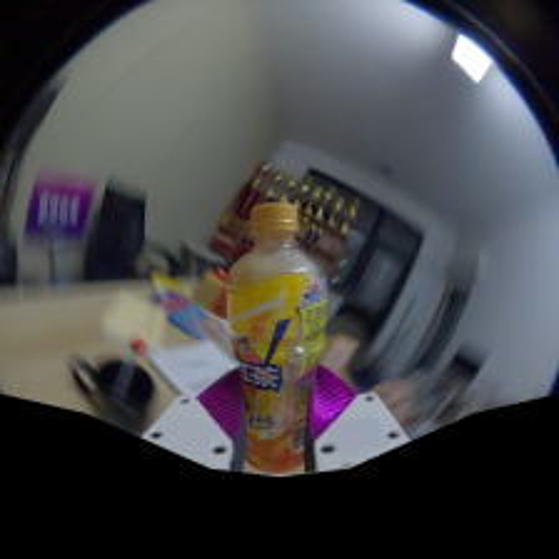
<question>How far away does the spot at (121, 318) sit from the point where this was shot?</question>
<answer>~0.38 meters</answer>
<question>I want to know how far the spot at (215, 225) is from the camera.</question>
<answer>~3.10 meters</answer>
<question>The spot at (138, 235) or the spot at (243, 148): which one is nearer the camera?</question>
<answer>the spot at (138, 235)</answer>
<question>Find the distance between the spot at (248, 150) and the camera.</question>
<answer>~2.68 meters</answer>
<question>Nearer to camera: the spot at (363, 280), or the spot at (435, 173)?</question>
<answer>the spot at (435, 173)</answer>
